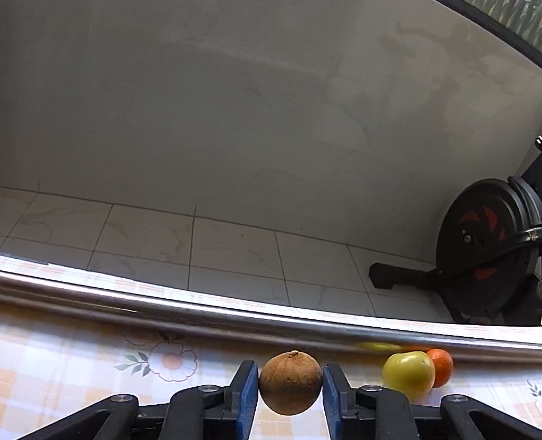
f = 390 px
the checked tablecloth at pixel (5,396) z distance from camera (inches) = 8.3
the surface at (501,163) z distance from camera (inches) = 53.9
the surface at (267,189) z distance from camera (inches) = 53.6
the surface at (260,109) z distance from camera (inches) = 47.7
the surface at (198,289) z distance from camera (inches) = 43.1
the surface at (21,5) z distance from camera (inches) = 35.8
